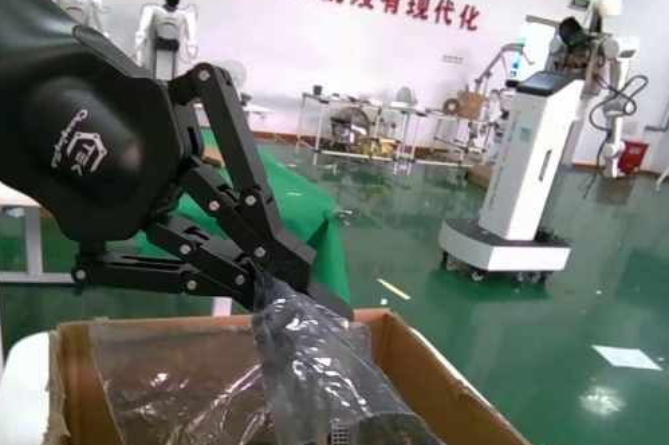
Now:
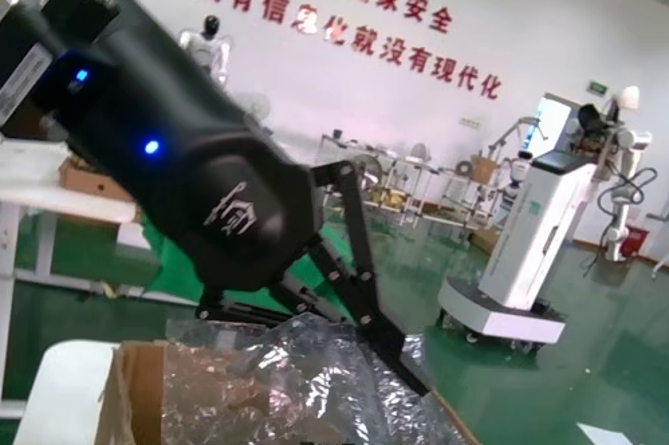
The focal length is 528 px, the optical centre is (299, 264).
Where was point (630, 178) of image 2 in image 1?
[621, 89]
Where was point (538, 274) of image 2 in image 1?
[537, 202]
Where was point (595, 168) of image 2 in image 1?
[583, 84]
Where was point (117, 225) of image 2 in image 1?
hidden
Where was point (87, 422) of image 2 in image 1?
hidden
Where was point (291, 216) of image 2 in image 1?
[148, 141]
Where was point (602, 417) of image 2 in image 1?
[618, 336]
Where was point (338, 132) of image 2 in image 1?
[318, 87]
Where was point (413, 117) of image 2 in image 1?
[393, 61]
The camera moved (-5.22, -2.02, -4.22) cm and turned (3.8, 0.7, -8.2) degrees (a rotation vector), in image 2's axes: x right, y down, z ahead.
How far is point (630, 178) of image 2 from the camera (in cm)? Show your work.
Match in image 1: (621, 89)
Lens distortion: small
Without the rotation = (621, 89) rotated by (-3.8, -0.7, 8.2) degrees = (626, 174)
Shift in x = 626 − 630 = -4 px, too small to triangulate
Depth ≈ 279.6 cm
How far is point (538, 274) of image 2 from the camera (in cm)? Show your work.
Match in image 1: (537, 202)
Lens distortion: small
Without the rotation = (537, 202) rotated by (-3.8, -0.7, 8.2) degrees = (532, 271)
Shift in x = 532 − 538 = -6 px, too small to triangulate
Depth ≈ 305.4 cm
